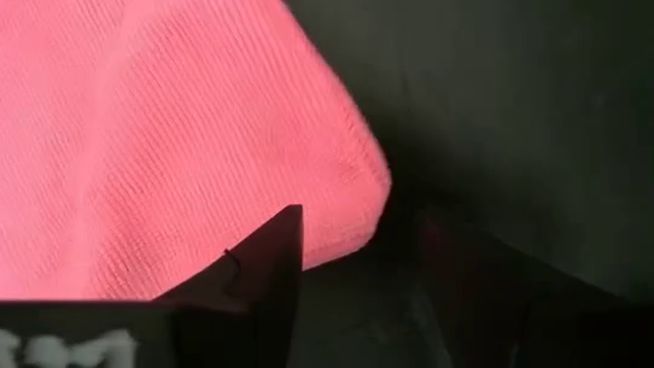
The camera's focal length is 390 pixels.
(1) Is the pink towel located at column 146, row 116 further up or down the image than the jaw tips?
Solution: The pink towel located at column 146, row 116 is further up in the image.
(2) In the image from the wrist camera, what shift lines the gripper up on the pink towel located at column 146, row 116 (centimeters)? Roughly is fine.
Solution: Roughly 7 centimeters left and 2 centimeters up.
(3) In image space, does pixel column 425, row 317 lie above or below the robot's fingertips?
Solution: Pixel column 425, row 317 appears below the robot's fingertips in the photo.
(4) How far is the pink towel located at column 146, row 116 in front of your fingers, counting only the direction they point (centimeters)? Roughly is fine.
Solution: Estimated 3 centimeters.
